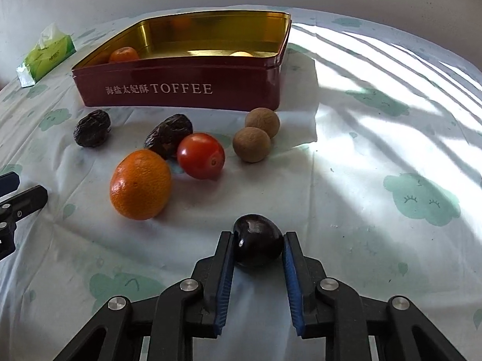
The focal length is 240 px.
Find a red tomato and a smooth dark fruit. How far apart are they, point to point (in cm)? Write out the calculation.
Red tomato: at (199, 151), depth ~ 14.0 cm
Smooth dark fruit: at (258, 239), depth ~ 10.8 cm
Gap across the image ~ 5.6 cm
Depth gap = 14.0 - 10.8 = 3.2 cm
Distance = sqrt(gap across the image**2 + depth gap**2) = sqrt(5.6**2 + 3.2**2) = 6.4 cm
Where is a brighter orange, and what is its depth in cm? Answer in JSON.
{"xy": [141, 183], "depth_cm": 11.6}
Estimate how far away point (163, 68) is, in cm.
18.0
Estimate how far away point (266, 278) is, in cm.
11.7
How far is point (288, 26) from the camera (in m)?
0.231
